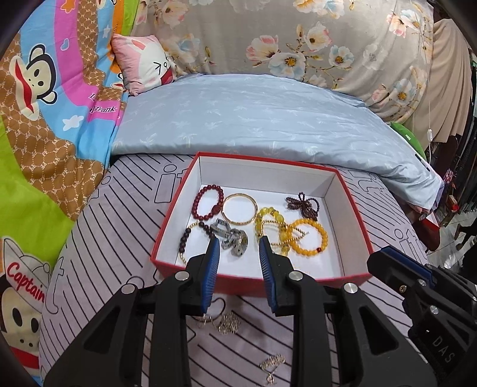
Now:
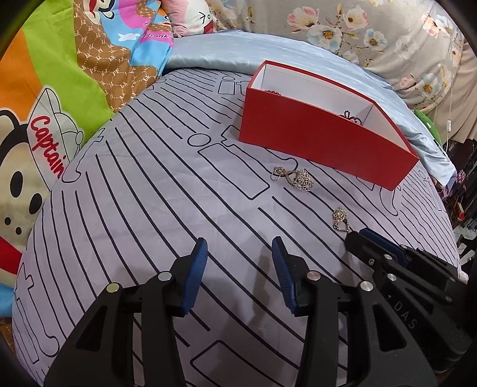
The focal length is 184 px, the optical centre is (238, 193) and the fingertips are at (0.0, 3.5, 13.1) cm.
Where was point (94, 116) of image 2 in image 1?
[51, 242]
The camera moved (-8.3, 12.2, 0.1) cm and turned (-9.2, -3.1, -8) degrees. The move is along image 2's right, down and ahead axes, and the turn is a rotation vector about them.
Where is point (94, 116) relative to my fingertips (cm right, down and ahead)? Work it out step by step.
Match in image 1: (51, 242)
Lens distortion: too large to triangulate
Depth ≈ 18.9 cm
Right of the camera ≈ -21.2 cm
Down from the camera ≈ -11.3 cm
Offset = (right, down, depth) - fingertips = (-21.2, -11.3, 18.9) - (0.0, 3.5, 13.1) = (-21.2, -14.8, 5.8) cm
Would the fingertips close on that exact spot? no
